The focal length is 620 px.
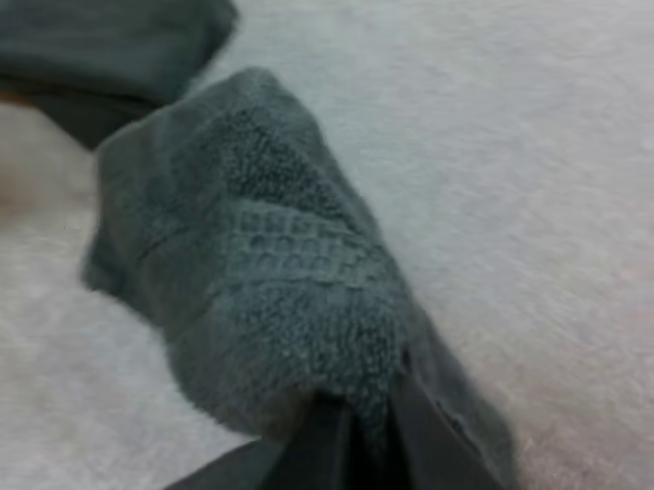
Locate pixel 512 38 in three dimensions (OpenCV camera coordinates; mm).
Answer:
(125, -153, 441)

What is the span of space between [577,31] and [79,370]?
39.7cm

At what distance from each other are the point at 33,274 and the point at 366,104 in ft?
0.78

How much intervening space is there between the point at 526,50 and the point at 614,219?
0.448 ft

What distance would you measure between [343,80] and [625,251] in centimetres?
21.3

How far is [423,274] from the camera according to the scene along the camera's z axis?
0.38 meters

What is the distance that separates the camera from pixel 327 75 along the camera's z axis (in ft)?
1.42

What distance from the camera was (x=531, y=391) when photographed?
348mm

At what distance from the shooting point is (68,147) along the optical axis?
411 mm

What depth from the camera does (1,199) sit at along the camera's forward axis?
0.40 metres

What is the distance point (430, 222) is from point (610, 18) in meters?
0.21

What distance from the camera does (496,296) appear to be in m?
0.37

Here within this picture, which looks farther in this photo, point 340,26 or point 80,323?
point 340,26

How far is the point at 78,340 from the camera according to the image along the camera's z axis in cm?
36.3

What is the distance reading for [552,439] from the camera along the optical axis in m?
0.34

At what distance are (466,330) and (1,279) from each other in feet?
0.92

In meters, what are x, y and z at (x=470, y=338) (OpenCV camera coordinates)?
(0.079, 0.048, 0.360)

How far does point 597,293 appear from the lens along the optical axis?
370 mm

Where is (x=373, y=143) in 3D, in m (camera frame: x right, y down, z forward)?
(0.026, -0.074, 0.410)

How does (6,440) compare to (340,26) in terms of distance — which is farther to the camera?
(340,26)

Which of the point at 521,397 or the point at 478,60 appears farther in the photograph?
the point at 478,60
